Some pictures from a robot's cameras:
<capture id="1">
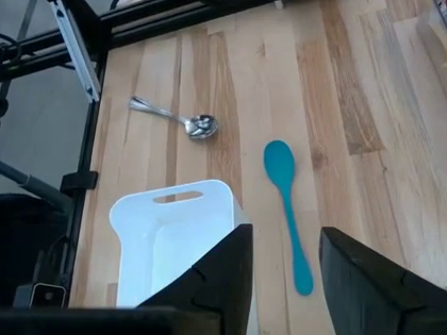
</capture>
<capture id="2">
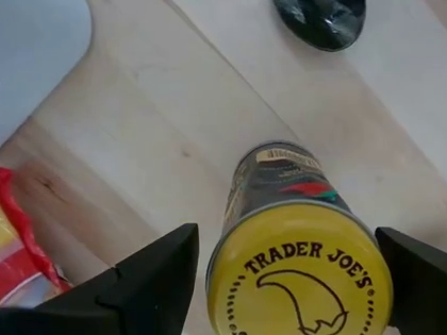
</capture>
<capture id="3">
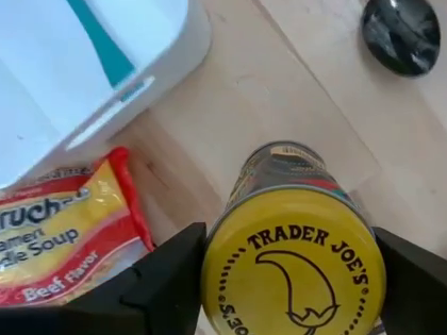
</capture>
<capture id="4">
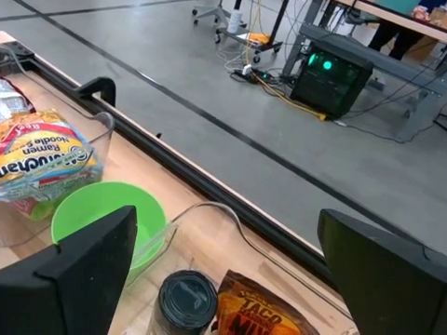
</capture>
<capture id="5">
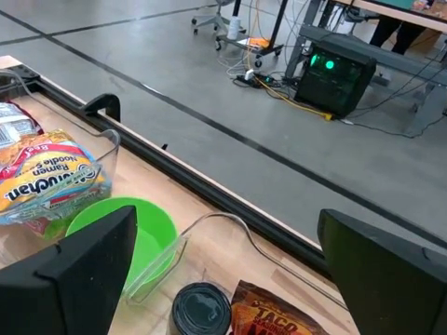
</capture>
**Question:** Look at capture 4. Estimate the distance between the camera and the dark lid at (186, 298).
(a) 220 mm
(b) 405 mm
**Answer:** a

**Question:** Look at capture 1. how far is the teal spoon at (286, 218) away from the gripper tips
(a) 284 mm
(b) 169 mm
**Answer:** a

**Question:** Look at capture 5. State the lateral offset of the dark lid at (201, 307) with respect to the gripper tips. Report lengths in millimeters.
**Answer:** 11 mm left.

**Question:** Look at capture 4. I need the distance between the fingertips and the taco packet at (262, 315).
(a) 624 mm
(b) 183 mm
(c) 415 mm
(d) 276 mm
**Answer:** b

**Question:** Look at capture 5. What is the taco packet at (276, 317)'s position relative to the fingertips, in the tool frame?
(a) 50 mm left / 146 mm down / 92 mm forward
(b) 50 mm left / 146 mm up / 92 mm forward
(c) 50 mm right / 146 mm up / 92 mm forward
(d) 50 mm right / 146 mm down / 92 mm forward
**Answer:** d

